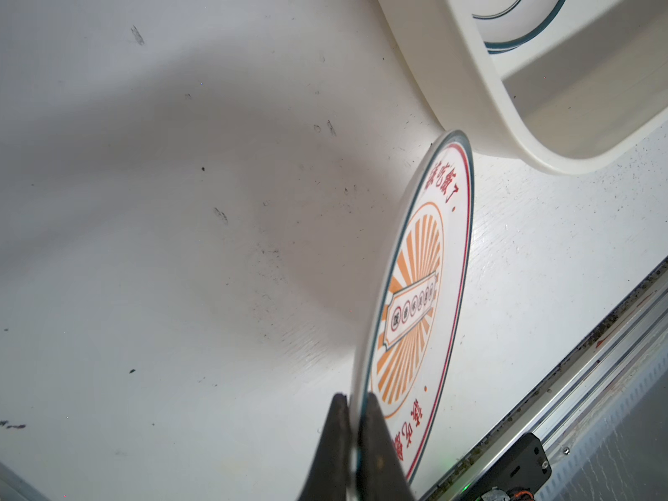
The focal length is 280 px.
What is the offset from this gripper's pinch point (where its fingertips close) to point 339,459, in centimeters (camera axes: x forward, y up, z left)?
(-2.8, 0.3, 0.4)

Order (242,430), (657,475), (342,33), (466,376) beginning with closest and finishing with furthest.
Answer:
(342,33) < (242,430) < (466,376) < (657,475)

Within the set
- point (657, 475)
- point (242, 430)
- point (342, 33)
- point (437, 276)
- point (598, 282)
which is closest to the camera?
point (437, 276)

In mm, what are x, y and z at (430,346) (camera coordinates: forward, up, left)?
(180, -58, -63)

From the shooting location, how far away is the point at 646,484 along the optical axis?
0.419 metres

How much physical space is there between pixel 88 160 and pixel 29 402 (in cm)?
14.3

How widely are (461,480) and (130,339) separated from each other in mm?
352

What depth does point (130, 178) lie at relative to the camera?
0.589ft

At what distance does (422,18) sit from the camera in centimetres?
15.1

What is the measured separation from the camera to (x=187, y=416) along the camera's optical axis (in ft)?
0.702

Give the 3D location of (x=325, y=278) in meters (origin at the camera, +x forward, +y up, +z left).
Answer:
(0.223, -0.020, 0.006)

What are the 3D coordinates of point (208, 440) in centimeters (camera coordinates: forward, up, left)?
(22.1, -13.3, 9.3)

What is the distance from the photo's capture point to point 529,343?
30.6 centimetres

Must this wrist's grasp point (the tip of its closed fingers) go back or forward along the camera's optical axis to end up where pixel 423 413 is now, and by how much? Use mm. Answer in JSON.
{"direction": "forward", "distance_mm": 85}

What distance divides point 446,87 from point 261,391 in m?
0.242

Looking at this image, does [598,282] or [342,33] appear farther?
[598,282]

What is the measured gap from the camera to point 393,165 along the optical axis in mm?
220

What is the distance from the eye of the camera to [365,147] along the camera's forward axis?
0.695 feet

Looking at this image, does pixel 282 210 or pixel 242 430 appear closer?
pixel 282 210

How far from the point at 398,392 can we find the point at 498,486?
30.1cm

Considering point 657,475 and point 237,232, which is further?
point 657,475

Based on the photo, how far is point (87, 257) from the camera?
0.594 ft

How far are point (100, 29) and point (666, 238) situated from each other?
618 millimetres

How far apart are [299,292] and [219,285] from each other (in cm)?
5.6

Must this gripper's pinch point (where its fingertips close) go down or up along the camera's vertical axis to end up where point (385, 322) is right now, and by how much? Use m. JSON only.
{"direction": "up", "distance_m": 0.022}

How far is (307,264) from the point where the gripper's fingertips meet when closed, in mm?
131

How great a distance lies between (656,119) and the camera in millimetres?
175
